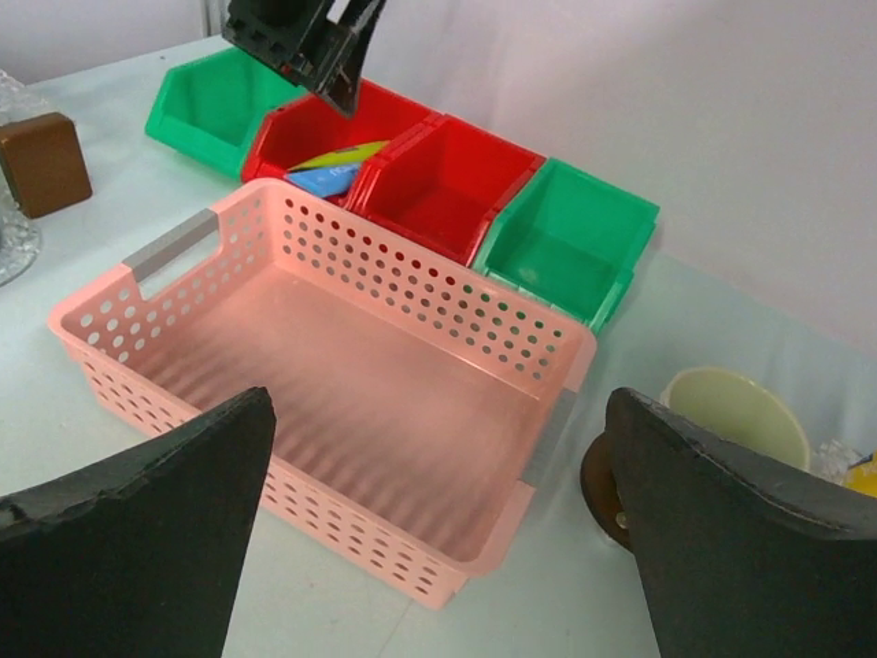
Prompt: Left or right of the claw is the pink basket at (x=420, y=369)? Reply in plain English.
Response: Relative to my fingers, the pink basket at (x=420, y=369) is on my left.

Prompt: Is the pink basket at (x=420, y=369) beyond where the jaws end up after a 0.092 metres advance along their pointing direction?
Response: yes

